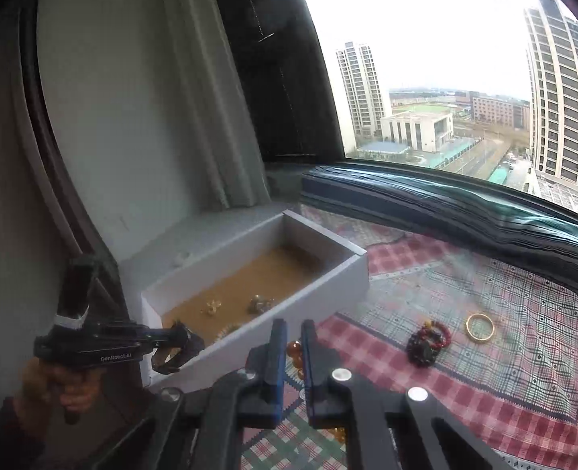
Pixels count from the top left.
<question>How far off is pixel x=125, y=355 from the rolled dark blanket at x=457, y=219, in cm? Return JSON.</question>
<answer>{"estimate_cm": 69.7}</answer>
<question>Looking at this photo, what's the depth of pixel x=110, y=230, in cm? Return JSON.</question>
<answer>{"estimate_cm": 95.8}</answer>
<question>How far does the rolled dark blanket at x=457, y=219 lie from the point of view of this shot, in cm? Return JSON.</question>
<answer>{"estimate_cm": 52.1}</answer>
<question>Compute the norm of the vector from pixel x=82, y=229 to pixel x=200, y=66. In cm, please. Return JSON.</question>
<answer>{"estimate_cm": 83.5}</answer>
<question>Tell me the distance between the camera and pixel x=82, y=229. In cm, please. Return JSON.</question>
<answer>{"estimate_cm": 78.2}</answer>
